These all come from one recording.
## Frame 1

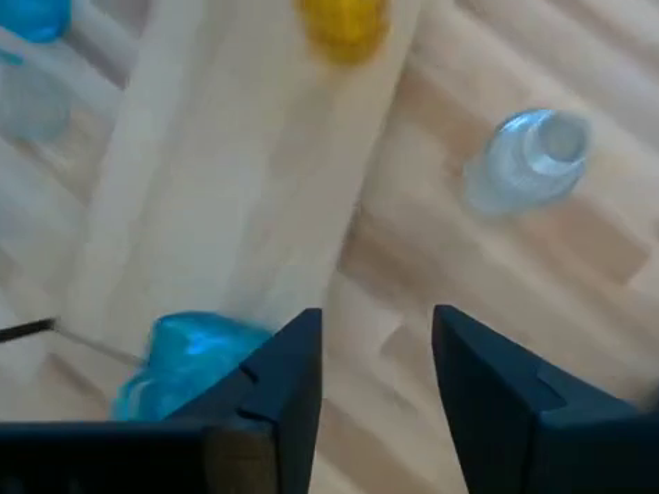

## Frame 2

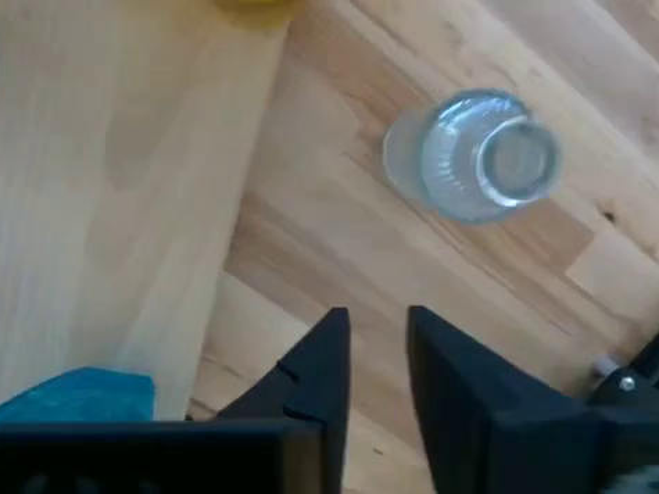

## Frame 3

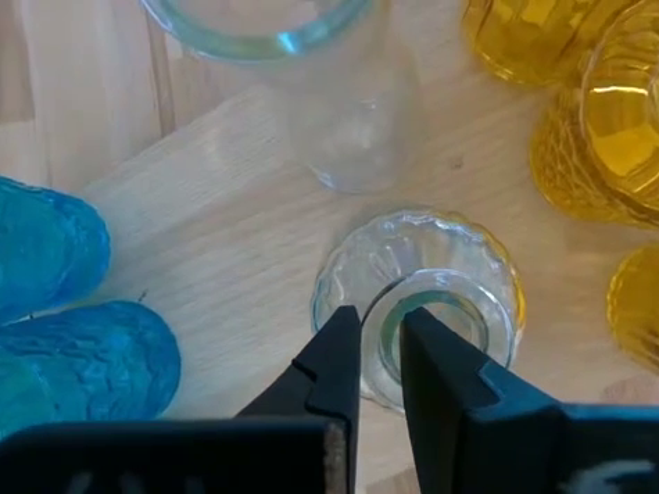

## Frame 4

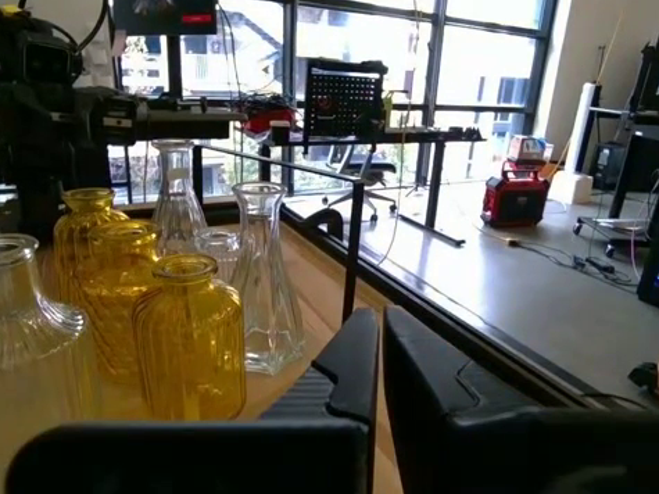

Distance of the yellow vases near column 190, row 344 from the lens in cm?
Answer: 25
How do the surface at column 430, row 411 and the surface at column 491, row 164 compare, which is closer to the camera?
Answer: surface at column 430, row 411
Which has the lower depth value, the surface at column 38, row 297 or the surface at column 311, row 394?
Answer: surface at column 311, row 394
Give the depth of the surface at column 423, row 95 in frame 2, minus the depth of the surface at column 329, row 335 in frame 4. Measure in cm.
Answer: -18
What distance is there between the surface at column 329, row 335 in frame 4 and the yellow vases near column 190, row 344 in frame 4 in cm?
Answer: 22
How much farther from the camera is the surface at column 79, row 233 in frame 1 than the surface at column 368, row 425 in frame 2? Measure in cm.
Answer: 7
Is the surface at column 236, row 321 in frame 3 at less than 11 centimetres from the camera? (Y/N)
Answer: N
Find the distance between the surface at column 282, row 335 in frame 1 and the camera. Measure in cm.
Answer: 9
